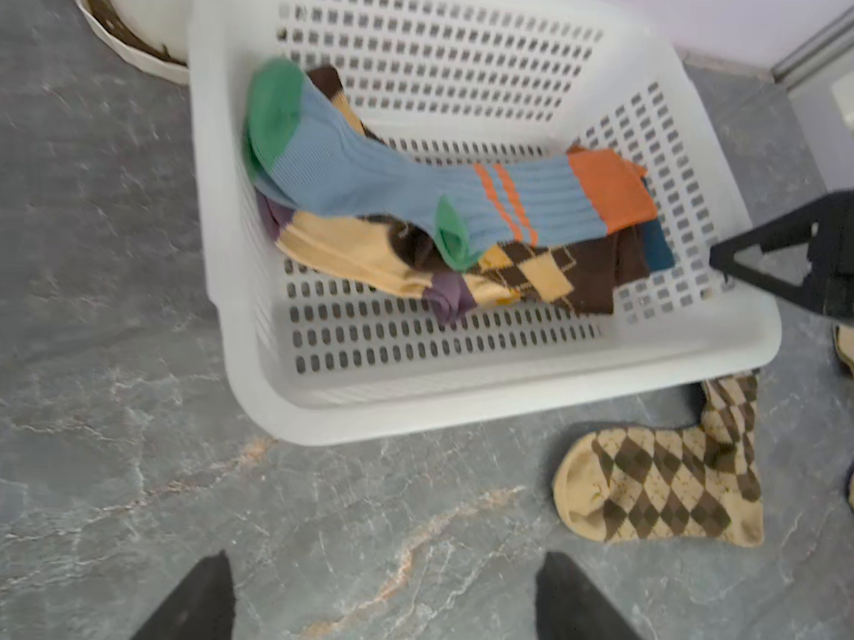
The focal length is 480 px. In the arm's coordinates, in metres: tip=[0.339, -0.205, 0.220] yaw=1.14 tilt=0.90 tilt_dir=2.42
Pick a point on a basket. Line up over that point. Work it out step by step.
Basket: at (480, 70)
Where the gripper would land: (253, 541)
Offset right in the picture: about 0.132 m
Offset up in the picture: about 0.299 m
Picture right, in the arm's axes = (cos(yaw), sin(yaw)) = (cos(1.14), sin(1.14)) = (0.418, 0.909)
Picture up, in the arm's axes = (-sin(yaw), cos(yaw)) = (-0.909, 0.418)
Move = offset right * picture right + offset up * picture up = 0.132 * (0.418, 0.909) + 0.299 * (-0.909, 0.418) = (-0.217, 0.245) m
Target = tip + move = (0.339, -0.205) + (-0.217, 0.245) = (0.122, 0.040) m
Length of the move = sqrt((-0.217)^2 + 0.245^2) = 0.327 m
Already lined up (within 0.02 m)? 0.327 >= 0.02, so no
